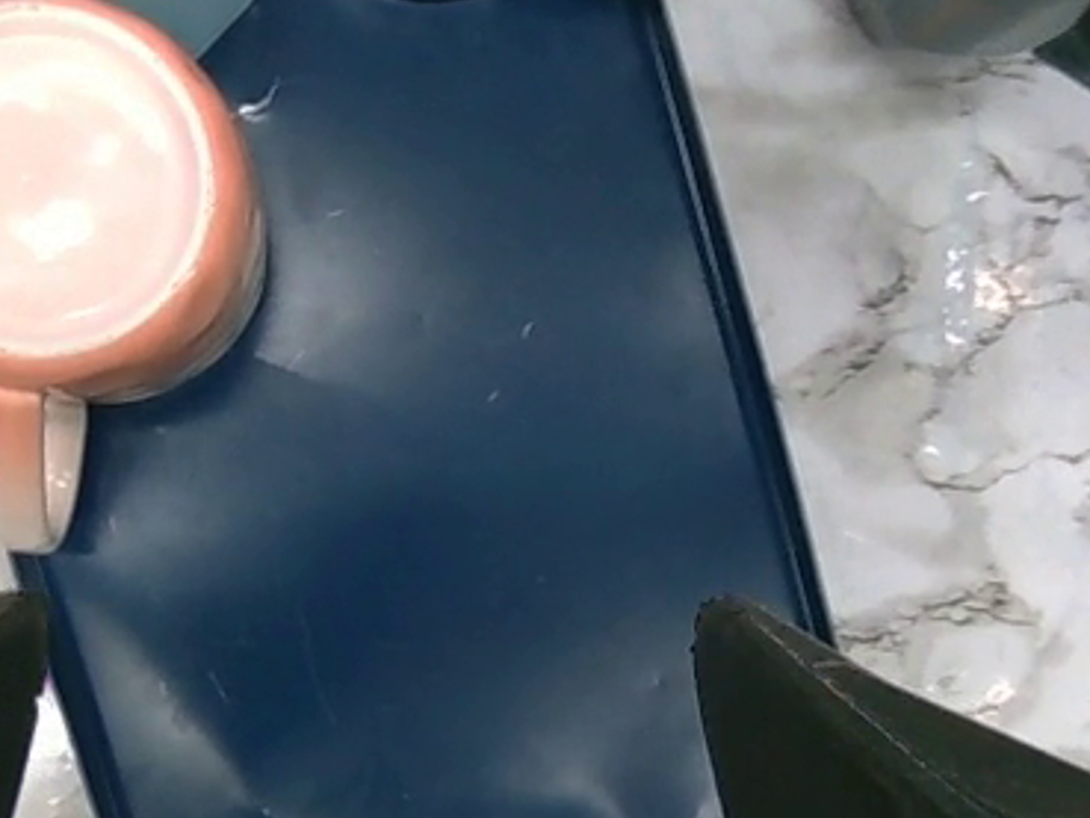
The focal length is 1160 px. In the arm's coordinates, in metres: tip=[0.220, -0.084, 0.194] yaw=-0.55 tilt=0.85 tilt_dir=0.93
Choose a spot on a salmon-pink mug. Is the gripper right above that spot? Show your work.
Salmon-pink mug: pixel (48, 193)
Where the gripper would land: (330, 527)
Offset right in the picture ≈ -0.059 m
Offset up in the picture ≈ 0.074 m
Picture right, in the arm's axes = (cos(yaw), sin(yaw)) = (cos(-0.55), sin(-0.55)) = (0.853, -0.523)
Picture up, in the arm's axes = (-sin(yaw), cos(yaw)) = (0.523, 0.853)
Move = offset right × picture right + offset up × picture up = -0.059 × (0.853, -0.523) + 0.074 × (0.523, 0.853) = (-0.012, 0.094) m
New position = tip + move = (0.220, -0.084) + (-0.012, 0.094) = (0.208, 0.010) m
Distance to move = √((-0.012)² + 0.094²) = 0.095 m
Lined up (within 0.02 m)? 0.095 ≥ 0.02, so no
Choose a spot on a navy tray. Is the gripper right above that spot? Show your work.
Navy tray: pixel (379, 583)
Where the gripper would land: (330, 527)
Offset right in the picture ≈ 0.014 m
Offset up in the picture ≈ -0.016 m
Picture right, in the arm's axes = (cos(yaw), sin(yaw)) = (cos(-0.55), sin(-0.55)) = (0.853, -0.523)
Picture up, in the arm's axes = (-sin(yaw), cos(yaw)) = (0.523, 0.853)
Move = offset right × picture right + offset up × picture up = 0.014 × (0.853, -0.523) + (-0.016) × (0.523, 0.853) = (0.004, -0.021) m
New position = tip + move = (0.220, -0.084) + (0.004, -0.021) = (0.224, -0.105) m
Distance to move = √(0.004² + (-0.021)²) = 0.021 m
Lined up (within 0.02 m)? 0.021 ≥ 0.02, so no
